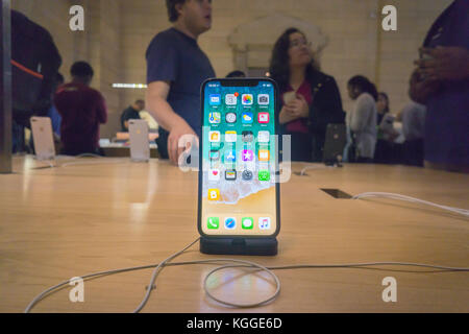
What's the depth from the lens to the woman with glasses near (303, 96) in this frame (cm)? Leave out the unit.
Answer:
234
